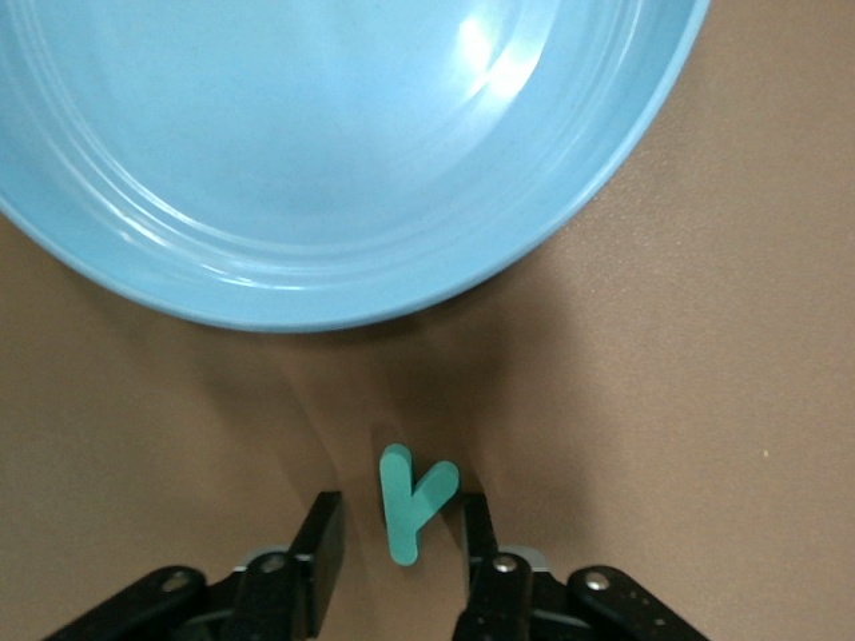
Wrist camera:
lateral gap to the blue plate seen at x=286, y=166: Left 1.2 in
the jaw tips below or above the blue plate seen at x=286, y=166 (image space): Below
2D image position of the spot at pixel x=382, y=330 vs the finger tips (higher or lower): Higher
